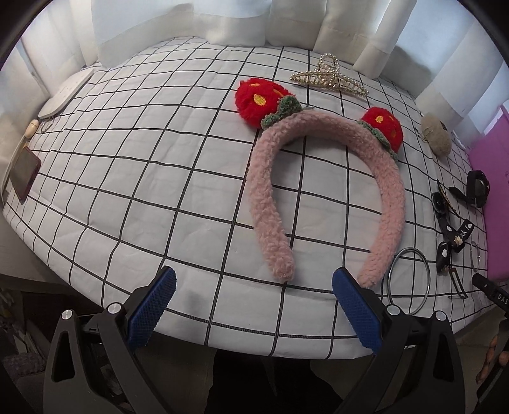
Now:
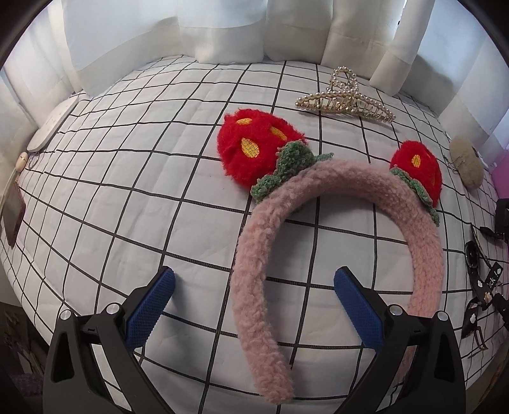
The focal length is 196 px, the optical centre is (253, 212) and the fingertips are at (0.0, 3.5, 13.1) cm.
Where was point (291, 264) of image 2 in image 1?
[286, 177]
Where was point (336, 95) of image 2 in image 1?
[321, 74]
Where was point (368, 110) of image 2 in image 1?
[346, 86]
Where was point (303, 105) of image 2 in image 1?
[296, 80]
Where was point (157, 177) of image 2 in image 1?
[185, 122]
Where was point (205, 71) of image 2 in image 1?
[217, 50]
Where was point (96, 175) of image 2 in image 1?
[126, 124]
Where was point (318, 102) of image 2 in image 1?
[307, 78]
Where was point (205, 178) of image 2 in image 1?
[224, 123]
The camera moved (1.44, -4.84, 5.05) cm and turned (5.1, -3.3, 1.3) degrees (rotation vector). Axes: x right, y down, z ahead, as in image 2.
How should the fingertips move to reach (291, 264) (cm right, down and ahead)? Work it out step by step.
Same point in image 1: (286, 177)
Lens distortion: small
With the camera's turn undone = (286, 177) rotated by (-5.1, 3.3, -1.3) degrees = (297, 194)
Disparity in y = 194 - 264 = -70 px
Pixels from centre = 194 - 212 = -18 px
Depth = (focal length * move down - pixels from centre * move ahead) / disparity = (196 * (-4.84) - (-18) * 5.05) / (-70) = (-948.64 - (-90.9)) / (-70) = -857.74 / (-70) = 12.3 cm
Right of the camera ≈ 2.5 cm
Down from the camera ≈ 3.4 cm
Offset = (right, down, depth) - fingertips = (2.5, 3.4, 12.3) - (0.0, 3.5, 13.1) = (2.5, -0.1, -0.8) cm
Would the fingertips close on that exact spot? maybe
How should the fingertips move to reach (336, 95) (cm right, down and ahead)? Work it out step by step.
Same point in image 1: (321, 74)
Lens distortion: too large to triangulate
Depth ≈ 14.8 cm
Right of the camera ≈ 7.8 cm
Down from the camera ≈ -11.0 cm
Offset = (right, down, depth) - fingertips = (7.8, -11.0, 14.8) - (0.0, 3.5, 13.1) = (7.8, -14.5, 1.7) cm
Would the fingertips close on that exact spot? no
